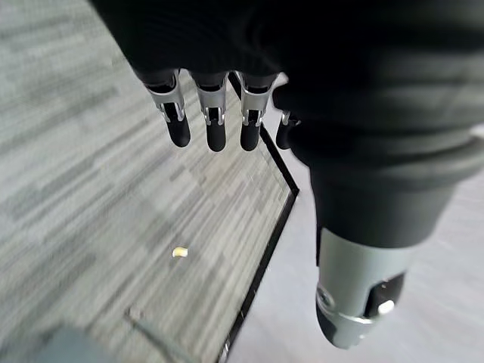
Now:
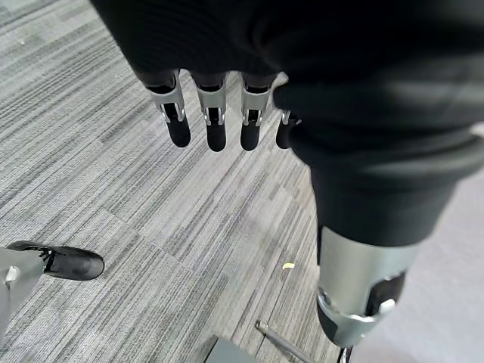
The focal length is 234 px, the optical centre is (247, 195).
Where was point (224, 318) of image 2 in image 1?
[81, 303]
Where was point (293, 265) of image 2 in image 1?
[185, 253]
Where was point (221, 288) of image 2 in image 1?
[84, 267]
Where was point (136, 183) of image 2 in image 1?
out of view
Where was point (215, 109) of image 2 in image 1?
on the gripper
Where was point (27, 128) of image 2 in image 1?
out of view
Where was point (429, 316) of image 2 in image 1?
[306, 308]
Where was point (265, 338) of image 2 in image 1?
[133, 329]
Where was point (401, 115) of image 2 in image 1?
on the gripper
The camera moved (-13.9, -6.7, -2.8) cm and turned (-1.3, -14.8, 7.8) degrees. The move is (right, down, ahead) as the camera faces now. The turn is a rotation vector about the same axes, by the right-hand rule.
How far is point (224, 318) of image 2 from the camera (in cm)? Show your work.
In image 1: (81, 303)
Lens distortion: small
Corrected for the turn = (81, 303) rotated by (1.3, 14.8, -7.8) degrees = (173, 299)
Shift in x = 173 - 224 = -51 px
Pixels from centre = 173 - 247 = -74 px
Depth = (focal length * move right - pixels from centre * move ahead) / shift = (234 * (-13.9) - (-74) * (-2.8)) / (-51) = (-3252.6 - 207.2) / (-51) = -3459.8 / (-51) = 67.8 cm
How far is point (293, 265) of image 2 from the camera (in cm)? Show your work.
In image 1: (185, 253)
Lens distortion: small
Corrected for the turn = (185, 253) rotated by (1.3, 14.8, -7.8) degrees = (255, 249)
Shift in x = 255 - 293 = -38 px
Pixels from centre = 255 - 247 = 8 px
Depth = (focal length * move right - pixels from centre * move ahead) / shift = (234 * (-13.9) - 8 * (-2.8)) / (-38) = (-3252.6 - (-22.4)) / (-38) = -3230.2 / (-38) = 85.0 cm
